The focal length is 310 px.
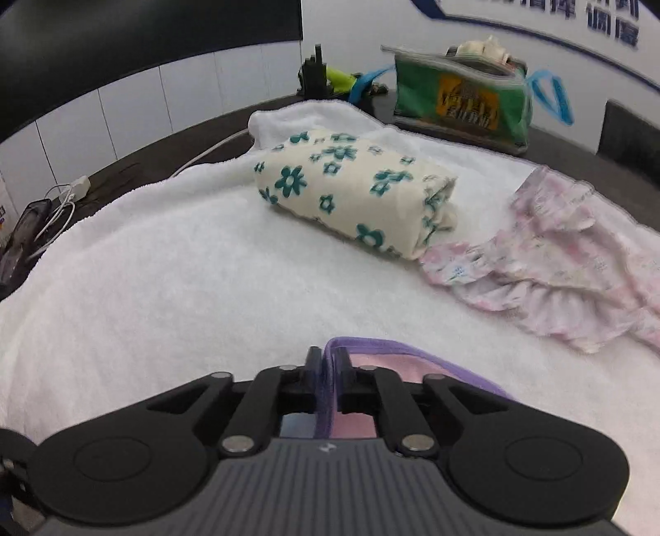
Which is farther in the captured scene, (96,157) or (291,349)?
(96,157)

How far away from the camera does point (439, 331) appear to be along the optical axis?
7.28 inches

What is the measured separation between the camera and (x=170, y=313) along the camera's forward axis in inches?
8.06

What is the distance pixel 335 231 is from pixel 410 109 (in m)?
0.419

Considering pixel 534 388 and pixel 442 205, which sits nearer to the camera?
pixel 534 388

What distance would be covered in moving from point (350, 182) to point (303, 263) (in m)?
0.072

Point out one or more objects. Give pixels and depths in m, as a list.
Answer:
- white towel (185, 288): 0.222 m

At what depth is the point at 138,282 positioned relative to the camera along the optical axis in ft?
0.754

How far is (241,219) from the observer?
0.944 ft

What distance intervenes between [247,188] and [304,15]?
2459 millimetres

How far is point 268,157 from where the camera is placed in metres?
0.268

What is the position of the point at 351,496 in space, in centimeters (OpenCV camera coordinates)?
(0.3, 3.4, 4.0)

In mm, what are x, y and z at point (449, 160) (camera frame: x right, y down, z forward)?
(162, -160, 371)

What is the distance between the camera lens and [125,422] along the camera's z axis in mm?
52

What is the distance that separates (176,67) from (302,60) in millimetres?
1072

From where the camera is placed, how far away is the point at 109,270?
244 mm

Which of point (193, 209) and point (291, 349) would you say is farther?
point (193, 209)

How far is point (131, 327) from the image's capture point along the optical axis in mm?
195
